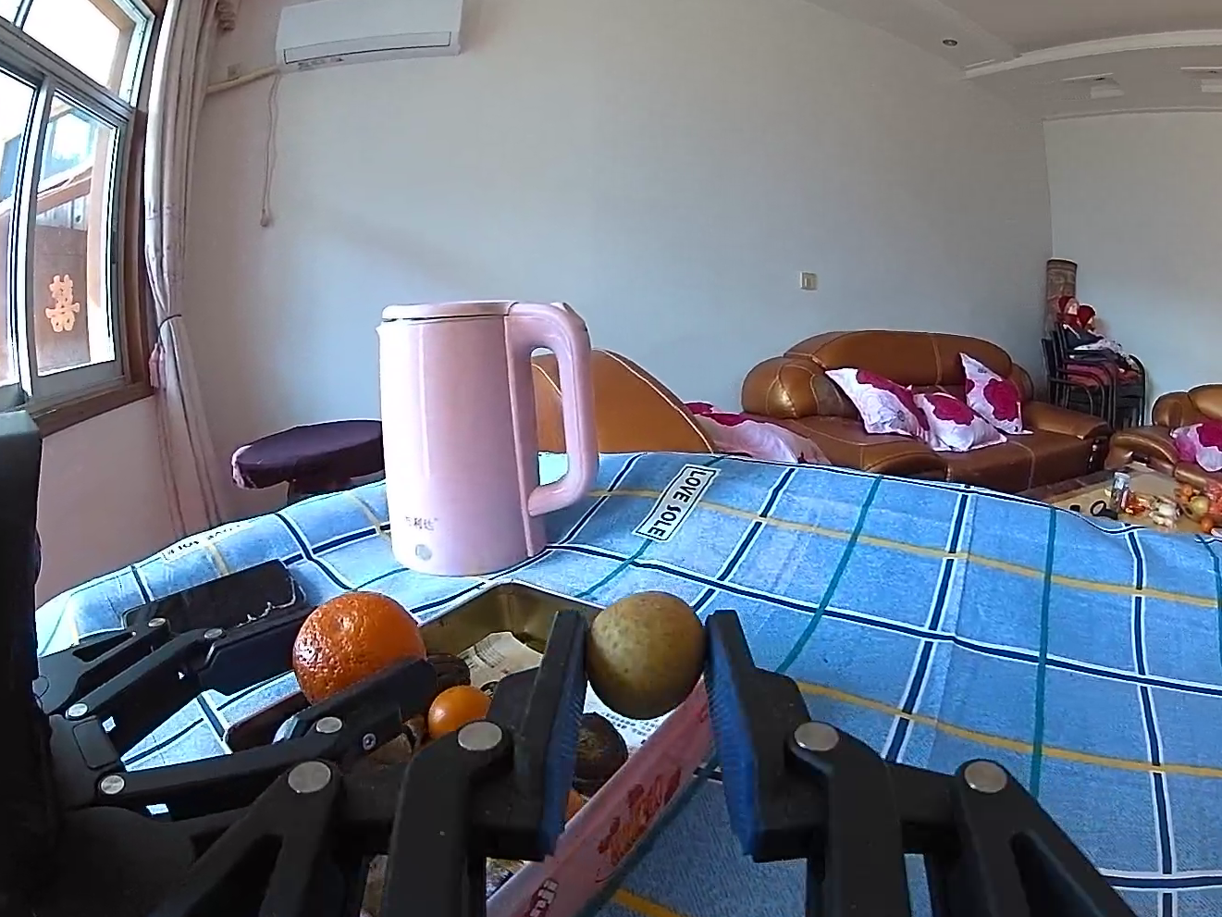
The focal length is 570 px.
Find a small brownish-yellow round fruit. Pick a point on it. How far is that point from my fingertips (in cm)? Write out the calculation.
Where the fingertips would meet: pixel (645, 636), depth ≈ 12.9 cm
Small brownish-yellow round fruit: pixel (646, 642), depth ≈ 10.8 cm
Ahead = object depth - fingertip depth = 10.8 - 12.9 = -2.1 cm
Right of the fingertips ≈ 0.0 cm
Down from the fingertips ≈ -0.5 cm
Straight-line distance = √(ahead² + right² + down²) = √((-2.1)² + 0.0² + (-0.5)²) = 2.2 cm
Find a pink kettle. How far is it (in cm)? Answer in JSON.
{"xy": [466, 496], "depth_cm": 42.9}
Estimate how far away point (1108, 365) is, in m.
2.661
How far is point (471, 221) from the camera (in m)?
2.086
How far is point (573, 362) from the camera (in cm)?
41.7
